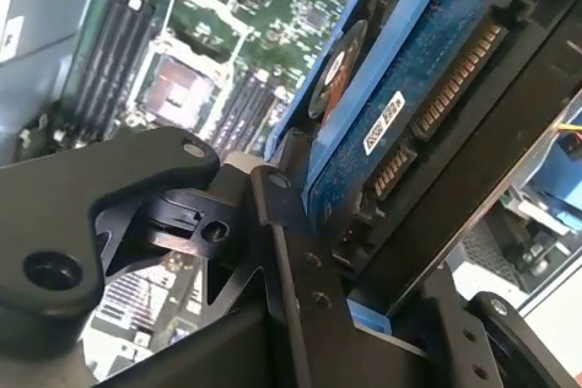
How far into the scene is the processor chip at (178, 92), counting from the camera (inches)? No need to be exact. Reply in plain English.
Looking through the camera, the processor chip at (178, 92) is about 17 in away.

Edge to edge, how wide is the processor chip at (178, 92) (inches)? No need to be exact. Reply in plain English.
A grasp on the processor chip at (178, 92) requires a jaw opening of about 2 in.

